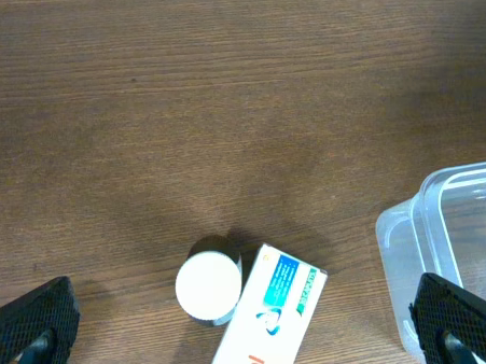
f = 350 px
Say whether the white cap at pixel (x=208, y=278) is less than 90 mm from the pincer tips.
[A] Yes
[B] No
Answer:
A
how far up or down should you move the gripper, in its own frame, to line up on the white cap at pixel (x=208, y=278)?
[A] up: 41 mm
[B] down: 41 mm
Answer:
B
